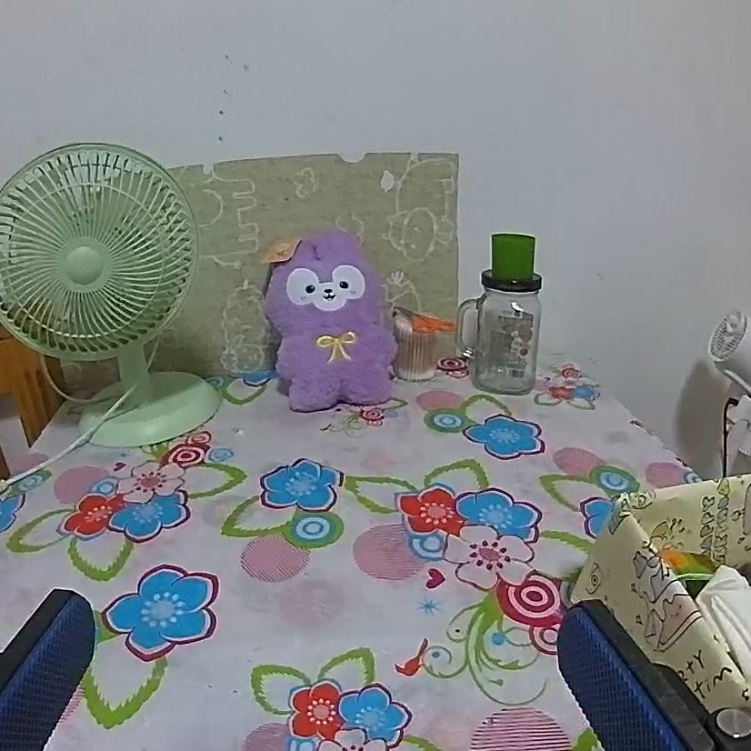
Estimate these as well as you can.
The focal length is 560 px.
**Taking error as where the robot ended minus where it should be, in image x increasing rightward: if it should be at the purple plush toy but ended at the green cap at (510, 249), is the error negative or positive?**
positive

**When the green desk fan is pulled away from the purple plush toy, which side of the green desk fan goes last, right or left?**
right

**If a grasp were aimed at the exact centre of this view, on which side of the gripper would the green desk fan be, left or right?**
left

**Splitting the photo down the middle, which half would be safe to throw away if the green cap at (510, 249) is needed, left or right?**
left

